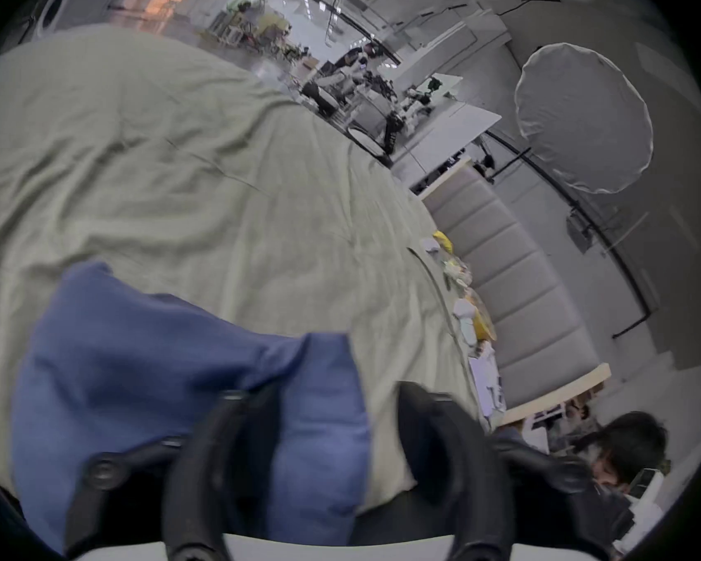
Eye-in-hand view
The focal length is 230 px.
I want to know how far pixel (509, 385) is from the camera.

63.2 centimeters

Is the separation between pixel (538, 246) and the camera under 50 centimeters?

no

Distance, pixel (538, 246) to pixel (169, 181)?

102.8 centimeters

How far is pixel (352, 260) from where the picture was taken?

35.0 centimeters

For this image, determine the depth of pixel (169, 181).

17.4 centimeters

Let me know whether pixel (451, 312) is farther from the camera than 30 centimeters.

yes

